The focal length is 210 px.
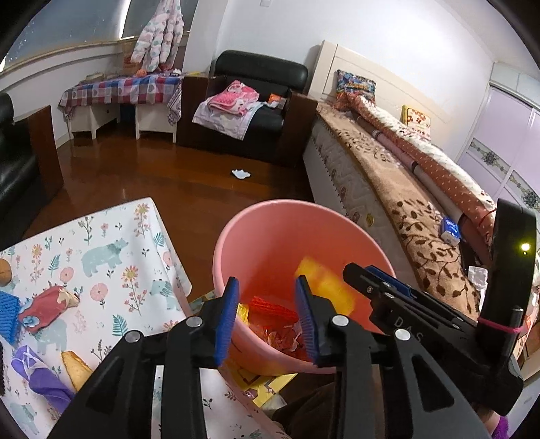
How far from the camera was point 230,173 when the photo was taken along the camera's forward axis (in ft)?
4.196

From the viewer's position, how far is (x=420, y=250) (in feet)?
1.191

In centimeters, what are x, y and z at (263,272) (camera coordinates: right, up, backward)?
(-1.2, -9.0, -35.0)

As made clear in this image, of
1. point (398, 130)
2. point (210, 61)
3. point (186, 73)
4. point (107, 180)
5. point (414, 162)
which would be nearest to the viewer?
point (414, 162)

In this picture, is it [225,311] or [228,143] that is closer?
[225,311]

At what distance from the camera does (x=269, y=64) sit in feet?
4.680

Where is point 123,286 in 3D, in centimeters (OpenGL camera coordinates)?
(-15.2, -6.7, -17.2)

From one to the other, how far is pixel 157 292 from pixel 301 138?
135.2 centimetres

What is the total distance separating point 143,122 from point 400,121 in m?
2.320

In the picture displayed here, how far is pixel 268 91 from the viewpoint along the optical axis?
147.1 cm

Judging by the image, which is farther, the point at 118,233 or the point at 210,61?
the point at 210,61

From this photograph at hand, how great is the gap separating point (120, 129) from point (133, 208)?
1.937m

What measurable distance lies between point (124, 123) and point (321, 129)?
6.130 ft

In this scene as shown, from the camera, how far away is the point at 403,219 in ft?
1.417

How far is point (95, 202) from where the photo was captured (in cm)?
83.9

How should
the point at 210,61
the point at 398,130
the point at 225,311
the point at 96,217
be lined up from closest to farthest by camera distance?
the point at 225,311 → the point at 96,217 → the point at 398,130 → the point at 210,61

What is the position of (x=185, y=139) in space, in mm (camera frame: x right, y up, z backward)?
(-611, 585, -1364)

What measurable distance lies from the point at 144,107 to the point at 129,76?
0.364m

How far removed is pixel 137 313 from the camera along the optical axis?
0.514 ft

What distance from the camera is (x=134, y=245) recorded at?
0.206 meters

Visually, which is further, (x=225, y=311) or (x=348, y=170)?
(x=348, y=170)

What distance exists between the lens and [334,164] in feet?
2.958

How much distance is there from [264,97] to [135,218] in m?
1.562
